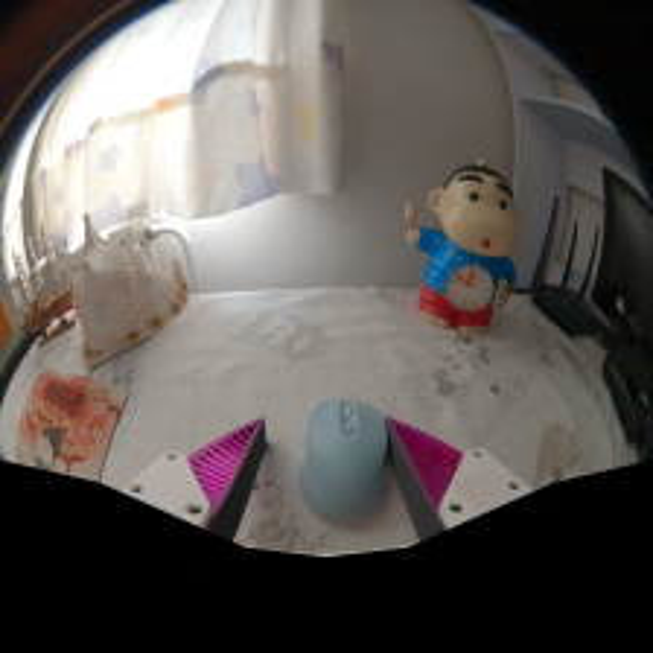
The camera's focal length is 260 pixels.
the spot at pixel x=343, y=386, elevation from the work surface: 0.000m
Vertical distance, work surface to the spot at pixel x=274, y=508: 0.000m
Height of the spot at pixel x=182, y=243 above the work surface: 0.032m
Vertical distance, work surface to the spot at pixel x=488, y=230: 0.144m
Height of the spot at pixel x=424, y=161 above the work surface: 0.216m
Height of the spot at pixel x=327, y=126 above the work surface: 0.263m
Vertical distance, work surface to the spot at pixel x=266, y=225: 0.038m
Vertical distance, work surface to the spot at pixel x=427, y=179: 0.172m
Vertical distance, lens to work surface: 0.190m
